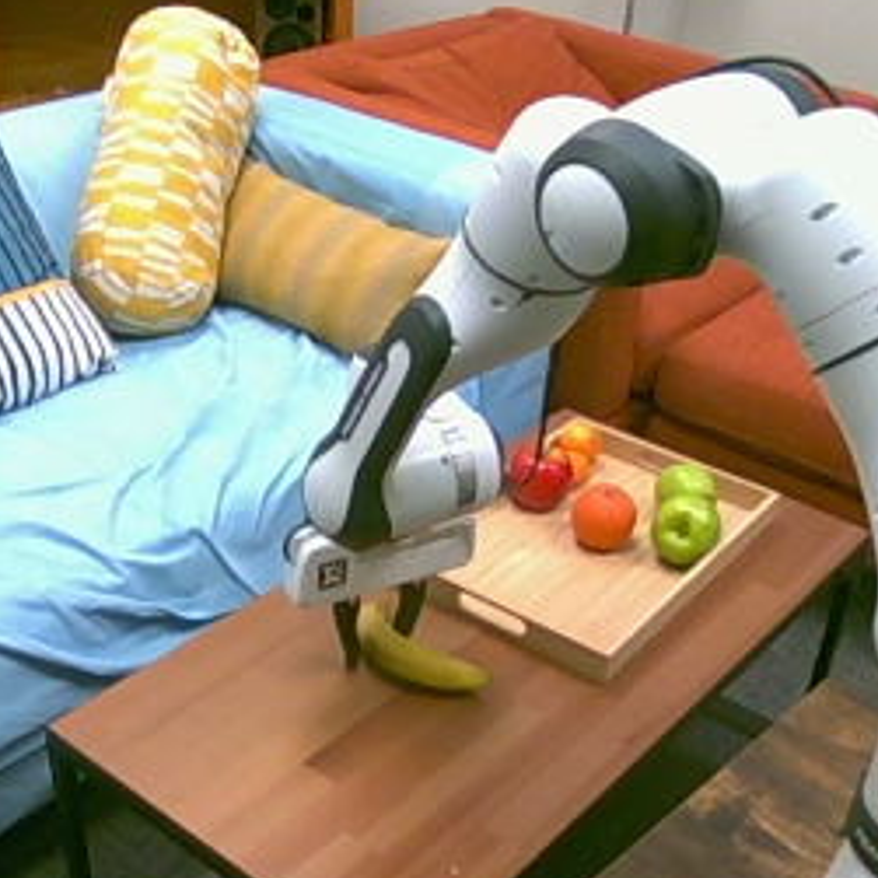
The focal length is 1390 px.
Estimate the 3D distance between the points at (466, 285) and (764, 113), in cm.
24.6
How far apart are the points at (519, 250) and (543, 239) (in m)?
0.021
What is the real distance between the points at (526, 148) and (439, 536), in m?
0.486
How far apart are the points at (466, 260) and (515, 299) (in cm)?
4.8
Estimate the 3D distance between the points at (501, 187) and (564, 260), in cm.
6.9
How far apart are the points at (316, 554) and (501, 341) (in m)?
0.345
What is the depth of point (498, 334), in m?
1.028
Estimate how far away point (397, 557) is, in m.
1.355
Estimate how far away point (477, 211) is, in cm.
103.5
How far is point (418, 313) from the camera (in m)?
1.045
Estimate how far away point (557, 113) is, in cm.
94.6
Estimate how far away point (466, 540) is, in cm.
138.1
